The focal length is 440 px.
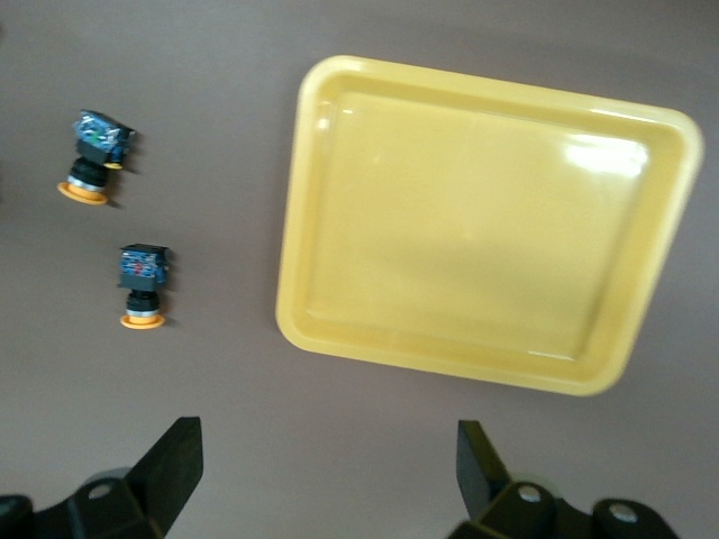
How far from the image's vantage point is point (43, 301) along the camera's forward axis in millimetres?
454

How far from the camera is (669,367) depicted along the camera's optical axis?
0.433m

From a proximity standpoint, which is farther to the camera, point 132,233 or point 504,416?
point 504,416

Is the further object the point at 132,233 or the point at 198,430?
the point at 132,233

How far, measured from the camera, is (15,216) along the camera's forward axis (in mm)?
430

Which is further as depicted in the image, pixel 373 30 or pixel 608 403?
pixel 608 403

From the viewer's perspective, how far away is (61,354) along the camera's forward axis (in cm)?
47.0

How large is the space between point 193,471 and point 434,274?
1.025ft

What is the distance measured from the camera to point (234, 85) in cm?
38.5

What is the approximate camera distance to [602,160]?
1.257 ft

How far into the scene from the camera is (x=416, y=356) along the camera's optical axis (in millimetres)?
419

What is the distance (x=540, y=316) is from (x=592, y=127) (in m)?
0.179

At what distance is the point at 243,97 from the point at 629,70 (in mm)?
333

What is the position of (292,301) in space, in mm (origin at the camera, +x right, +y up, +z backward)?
(-65, -28, -409)

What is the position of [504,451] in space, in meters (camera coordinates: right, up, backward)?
(0.155, -0.197, -0.471)

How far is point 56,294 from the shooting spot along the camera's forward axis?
0.451 meters

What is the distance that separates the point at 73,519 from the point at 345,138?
34.7 cm

